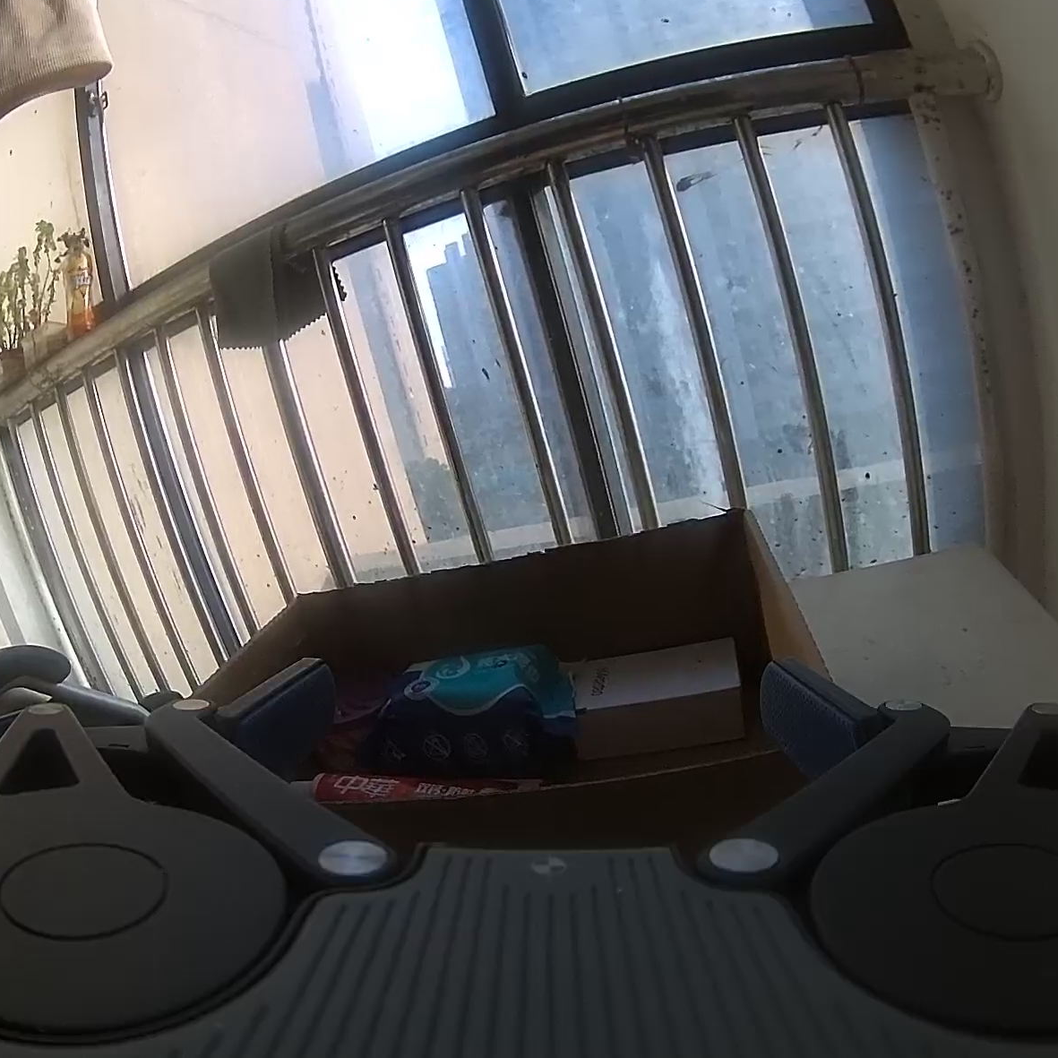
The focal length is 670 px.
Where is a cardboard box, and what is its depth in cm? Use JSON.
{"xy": [661, 700], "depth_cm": 32.2}
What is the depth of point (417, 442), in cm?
89.8
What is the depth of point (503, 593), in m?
0.379
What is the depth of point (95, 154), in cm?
95.1
